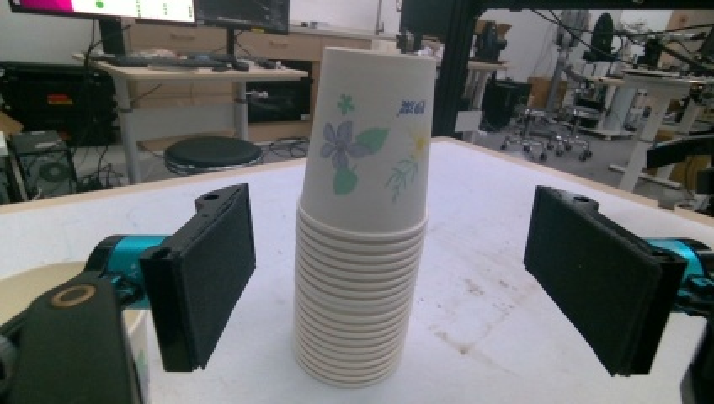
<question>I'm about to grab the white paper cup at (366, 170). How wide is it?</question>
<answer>5.6 centimetres</answer>
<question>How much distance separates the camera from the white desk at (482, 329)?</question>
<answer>26.8 centimetres</answer>
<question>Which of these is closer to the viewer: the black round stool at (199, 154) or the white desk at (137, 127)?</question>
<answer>The black round stool</answer>
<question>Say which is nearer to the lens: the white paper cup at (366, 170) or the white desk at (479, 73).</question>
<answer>The white paper cup</answer>
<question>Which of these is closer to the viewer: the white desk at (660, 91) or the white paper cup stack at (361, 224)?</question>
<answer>The white paper cup stack</answer>
